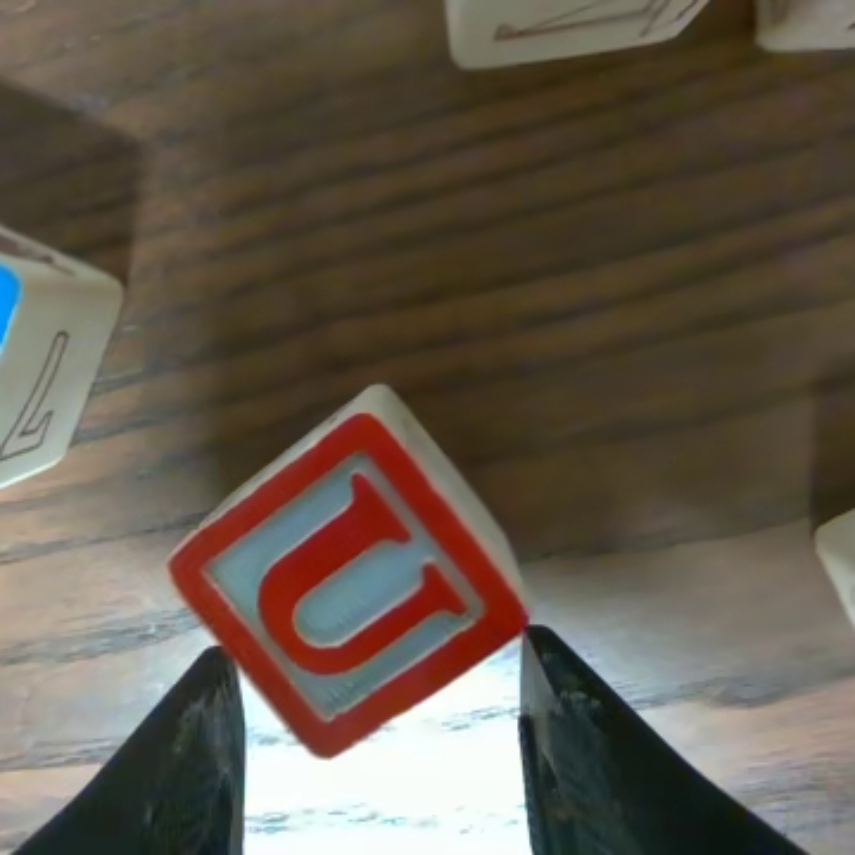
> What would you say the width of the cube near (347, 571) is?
Probably around 0.031 m.
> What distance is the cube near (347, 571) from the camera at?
Approximately 0.082 m.
